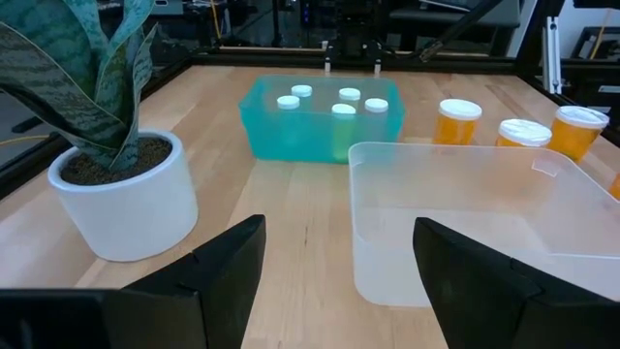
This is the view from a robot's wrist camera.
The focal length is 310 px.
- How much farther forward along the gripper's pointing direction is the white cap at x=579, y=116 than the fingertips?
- 247 mm
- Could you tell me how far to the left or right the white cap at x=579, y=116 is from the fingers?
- right: 282 mm
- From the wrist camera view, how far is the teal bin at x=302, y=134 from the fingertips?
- 266 mm
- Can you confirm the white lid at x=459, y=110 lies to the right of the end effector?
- yes
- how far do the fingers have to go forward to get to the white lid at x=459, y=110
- 265 mm
